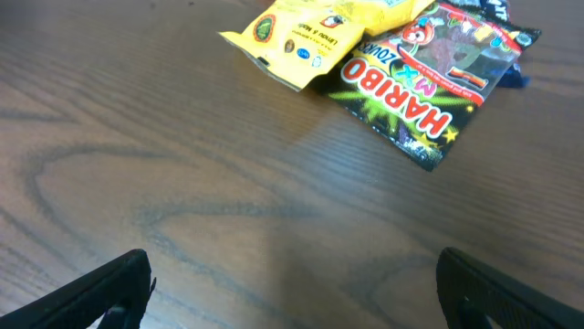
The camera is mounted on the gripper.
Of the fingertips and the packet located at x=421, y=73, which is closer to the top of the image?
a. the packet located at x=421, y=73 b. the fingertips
a

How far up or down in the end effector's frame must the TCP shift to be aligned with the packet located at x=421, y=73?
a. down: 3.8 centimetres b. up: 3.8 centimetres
b

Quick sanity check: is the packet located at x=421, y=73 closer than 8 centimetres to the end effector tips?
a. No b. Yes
a

